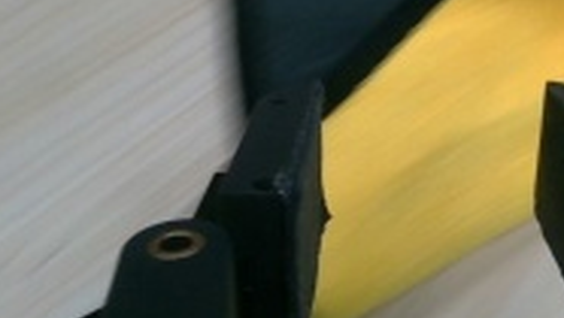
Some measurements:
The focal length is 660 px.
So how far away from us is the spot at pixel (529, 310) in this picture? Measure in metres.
About 0.168 metres.
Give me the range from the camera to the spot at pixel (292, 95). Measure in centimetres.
10.1 centimetres, roughly.
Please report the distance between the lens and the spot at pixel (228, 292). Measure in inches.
Depth: 2.6 inches.
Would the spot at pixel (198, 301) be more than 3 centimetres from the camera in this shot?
Yep
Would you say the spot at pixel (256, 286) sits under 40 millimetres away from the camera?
Nope
